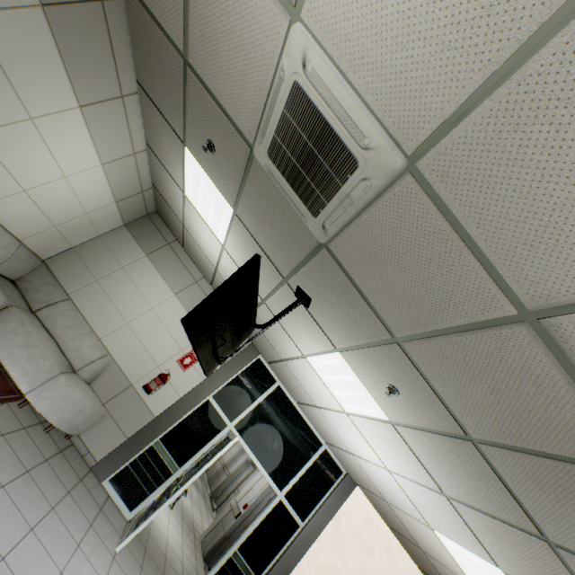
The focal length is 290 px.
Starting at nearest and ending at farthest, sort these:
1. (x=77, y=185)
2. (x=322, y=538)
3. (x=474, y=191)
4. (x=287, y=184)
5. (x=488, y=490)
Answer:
1. (x=474, y=191)
2. (x=287, y=184)
3. (x=488, y=490)
4. (x=77, y=185)
5. (x=322, y=538)

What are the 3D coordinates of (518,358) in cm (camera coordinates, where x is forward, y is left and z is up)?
(164, -132, -41)

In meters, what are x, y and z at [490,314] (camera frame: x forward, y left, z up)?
(1.63, -1.15, -0.15)

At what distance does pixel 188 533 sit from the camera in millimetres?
6812

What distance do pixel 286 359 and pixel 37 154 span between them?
4394mm

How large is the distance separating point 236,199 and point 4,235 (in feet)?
11.4

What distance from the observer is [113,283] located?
549cm

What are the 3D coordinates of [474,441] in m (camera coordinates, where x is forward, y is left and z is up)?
(2.35, -1.53, -1.26)

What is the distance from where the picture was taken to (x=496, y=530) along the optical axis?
2.81 m

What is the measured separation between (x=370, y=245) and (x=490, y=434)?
168 cm

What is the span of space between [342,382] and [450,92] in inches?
125

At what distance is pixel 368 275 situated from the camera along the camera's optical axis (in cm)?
221

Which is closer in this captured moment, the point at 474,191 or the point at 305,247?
the point at 474,191

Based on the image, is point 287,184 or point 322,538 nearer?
point 287,184

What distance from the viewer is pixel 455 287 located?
5.58 feet

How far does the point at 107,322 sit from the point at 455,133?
5.83 m

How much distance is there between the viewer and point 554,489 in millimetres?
1968

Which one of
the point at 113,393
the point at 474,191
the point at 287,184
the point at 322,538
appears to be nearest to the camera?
the point at 474,191

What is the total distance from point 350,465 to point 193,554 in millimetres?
4096

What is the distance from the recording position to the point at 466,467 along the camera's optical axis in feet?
8.58

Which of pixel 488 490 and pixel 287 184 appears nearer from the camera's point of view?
pixel 287 184

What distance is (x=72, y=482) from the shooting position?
12.8 feet

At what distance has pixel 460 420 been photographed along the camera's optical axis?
2.32m
